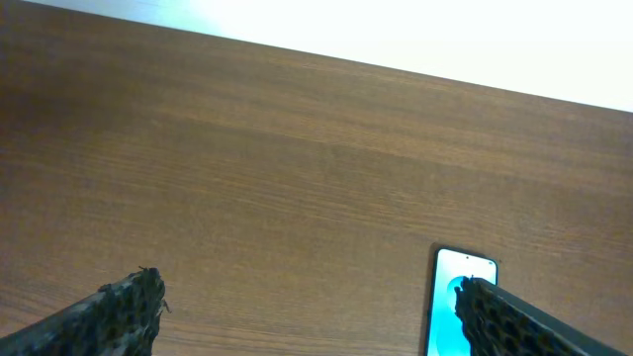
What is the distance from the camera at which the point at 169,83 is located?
45.5 cm

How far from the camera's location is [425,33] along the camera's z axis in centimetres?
42.8

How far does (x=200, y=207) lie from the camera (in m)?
0.395

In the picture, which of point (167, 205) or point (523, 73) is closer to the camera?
point (167, 205)

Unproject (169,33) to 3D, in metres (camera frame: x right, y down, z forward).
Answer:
(-0.225, -0.222, 0.487)

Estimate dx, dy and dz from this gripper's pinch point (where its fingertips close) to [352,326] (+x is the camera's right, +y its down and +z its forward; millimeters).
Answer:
(41, 133, 264)

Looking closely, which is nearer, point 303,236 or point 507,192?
point 303,236

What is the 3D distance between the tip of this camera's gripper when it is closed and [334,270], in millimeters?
295

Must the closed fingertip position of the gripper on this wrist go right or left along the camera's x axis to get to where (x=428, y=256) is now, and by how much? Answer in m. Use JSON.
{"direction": "right", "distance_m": 0.139}

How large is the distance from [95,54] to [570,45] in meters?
0.650

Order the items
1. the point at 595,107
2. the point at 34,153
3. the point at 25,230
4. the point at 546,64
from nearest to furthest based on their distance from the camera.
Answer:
the point at 25,230 → the point at 34,153 → the point at 546,64 → the point at 595,107

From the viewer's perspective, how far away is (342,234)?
397 millimetres

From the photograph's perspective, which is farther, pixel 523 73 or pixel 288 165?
pixel 523 73

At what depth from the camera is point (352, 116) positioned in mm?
460

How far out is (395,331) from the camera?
0.360 m

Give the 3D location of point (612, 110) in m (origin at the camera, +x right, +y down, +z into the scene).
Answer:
(0.467, -0.108, 0.502)

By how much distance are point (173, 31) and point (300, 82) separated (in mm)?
213

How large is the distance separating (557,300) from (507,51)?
32.6 centimetres

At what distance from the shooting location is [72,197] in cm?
38.6

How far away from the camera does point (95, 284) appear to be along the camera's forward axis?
353 millimetres

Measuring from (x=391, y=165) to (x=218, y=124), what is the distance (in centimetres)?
24.2

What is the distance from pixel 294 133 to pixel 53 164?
306 mm

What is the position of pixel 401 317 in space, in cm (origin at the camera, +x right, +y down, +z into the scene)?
(9.6, 15.9, 36.6)

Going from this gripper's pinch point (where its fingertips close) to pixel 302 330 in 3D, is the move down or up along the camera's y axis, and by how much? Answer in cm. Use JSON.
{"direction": "down", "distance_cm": 13.4}

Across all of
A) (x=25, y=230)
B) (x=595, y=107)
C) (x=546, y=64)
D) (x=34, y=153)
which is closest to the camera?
(x=25, y=230)

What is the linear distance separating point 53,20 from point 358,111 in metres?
0.478

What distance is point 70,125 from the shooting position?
421mm
